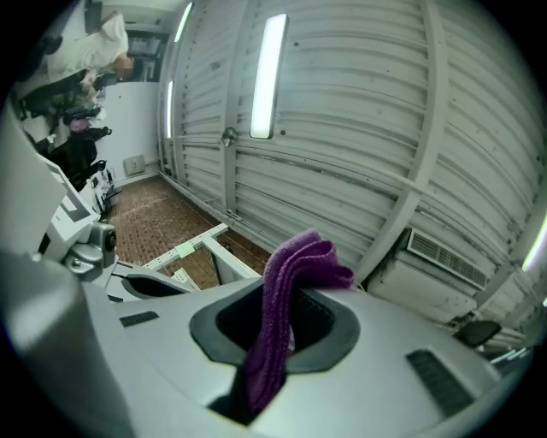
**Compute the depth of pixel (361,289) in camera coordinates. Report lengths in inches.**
41.6 in

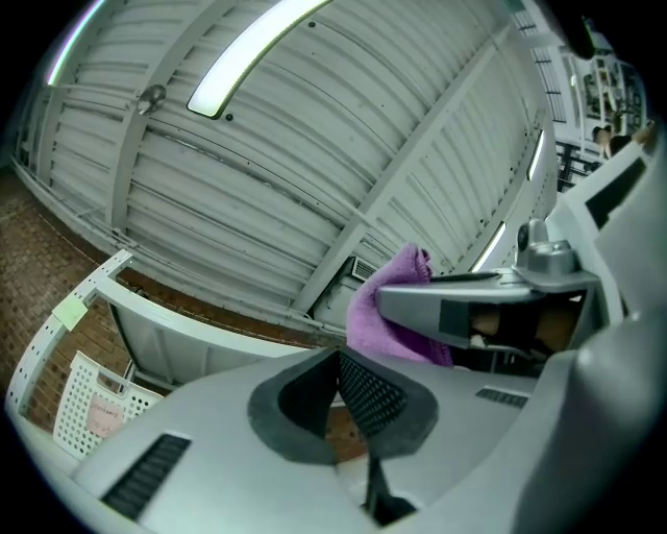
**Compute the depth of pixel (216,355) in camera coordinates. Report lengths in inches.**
15.6 in

